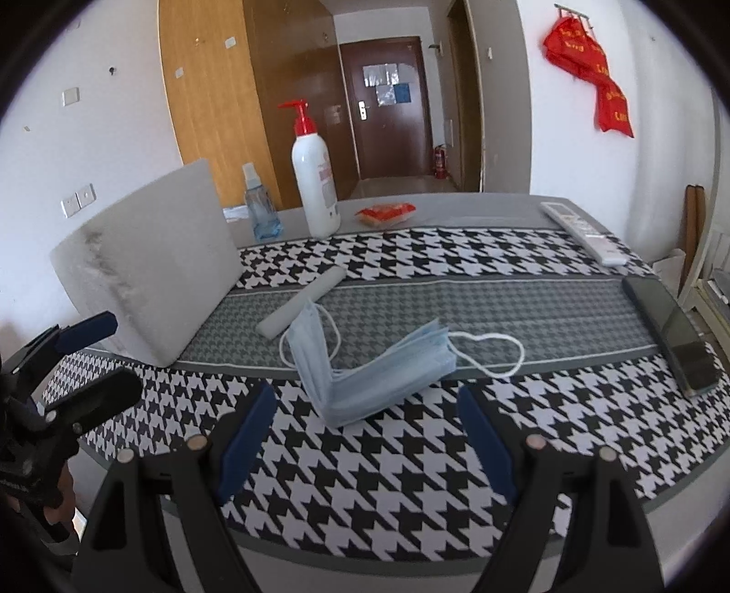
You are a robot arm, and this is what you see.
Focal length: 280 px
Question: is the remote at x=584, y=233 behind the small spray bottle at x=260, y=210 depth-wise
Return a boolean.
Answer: false

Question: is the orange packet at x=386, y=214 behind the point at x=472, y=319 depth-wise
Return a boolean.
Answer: true

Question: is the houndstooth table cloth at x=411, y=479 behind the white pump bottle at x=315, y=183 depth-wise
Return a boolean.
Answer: false

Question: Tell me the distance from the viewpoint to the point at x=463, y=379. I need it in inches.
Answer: Looks like 7.0 in.

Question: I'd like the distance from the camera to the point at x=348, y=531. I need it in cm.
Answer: Maybe 11.2 cm.

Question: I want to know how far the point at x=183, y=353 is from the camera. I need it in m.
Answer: Roughly 0.237 m from the viewpoint.

